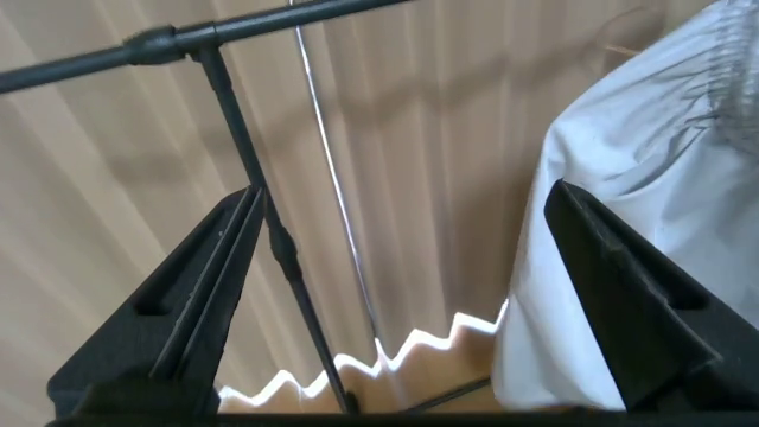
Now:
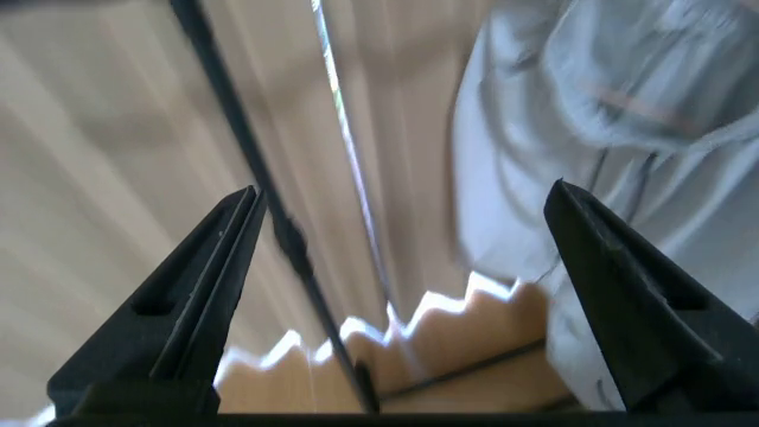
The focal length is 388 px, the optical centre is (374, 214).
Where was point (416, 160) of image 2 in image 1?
[394, 195]
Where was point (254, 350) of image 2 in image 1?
[247, 388]
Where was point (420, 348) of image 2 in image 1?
[407, 379]
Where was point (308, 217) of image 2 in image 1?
[299, 247]
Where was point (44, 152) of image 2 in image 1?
[74, 187]
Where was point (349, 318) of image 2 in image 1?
[339, 354]
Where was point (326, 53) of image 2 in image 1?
[315, 104]
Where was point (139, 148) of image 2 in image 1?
[155, 184]
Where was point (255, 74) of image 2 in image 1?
[256, 121]
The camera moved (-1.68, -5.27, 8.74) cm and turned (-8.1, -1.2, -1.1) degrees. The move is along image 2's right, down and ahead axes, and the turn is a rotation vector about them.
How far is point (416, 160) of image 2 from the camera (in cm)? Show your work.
In image 1: (394, 195)
Lens distortion: small
With the camera's turn undone = (394, 195) rotated by (8.1, 1.2, 1.1) degrees = (403, 140)
Parallax in y = 140 - 160 = -20 px
Pixels from centre = 140 - 214 = -74 px
Depth = (focal length * move down - pixels from centre * move ahead) / parallax = (388 * (-5.27) - (-74) * 8.74) / (-20) = (-2044.76 - (-646.76)) / (-20) = -1398 / (-20) = 69.9 cm
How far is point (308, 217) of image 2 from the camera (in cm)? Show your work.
In image 1: (299, 247)
Lens distortion: small
With the camera's turn undone = (299, 247) rotated by (8.1, 1.2, 1.1) degrees = (307, 191)
Parallax in y = 191 - 217 = -26 px
Pixels from centre = 191 - 214 = -23 px
Depth = (focal length * move down - pixels from centre * move ahead) / parallax = (388 * (-5.27) - (-23) * 8.74) / (-26) = (-2044.76 - (-201.02)) / (-26) = -1843.74 / (-26) = 70.9 cm
